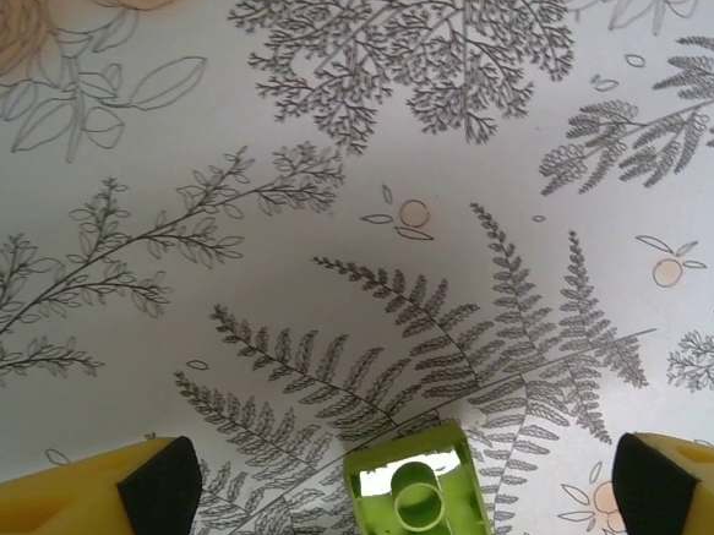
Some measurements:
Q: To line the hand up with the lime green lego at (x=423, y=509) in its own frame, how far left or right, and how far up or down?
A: 0.5 centimetres to the right, 3.4 centimetres down
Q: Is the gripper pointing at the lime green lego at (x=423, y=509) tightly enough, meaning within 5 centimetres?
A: yes
